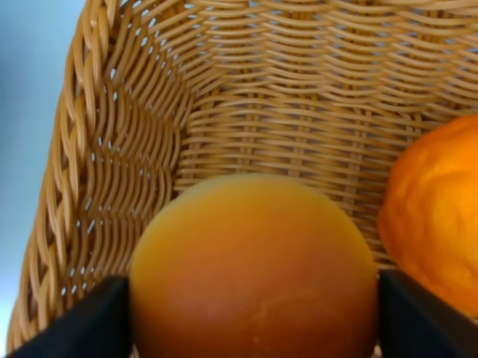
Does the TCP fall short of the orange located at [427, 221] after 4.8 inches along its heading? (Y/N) N
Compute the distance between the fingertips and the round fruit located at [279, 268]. My estimate: 0.8 inches.
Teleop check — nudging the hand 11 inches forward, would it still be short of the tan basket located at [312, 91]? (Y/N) N
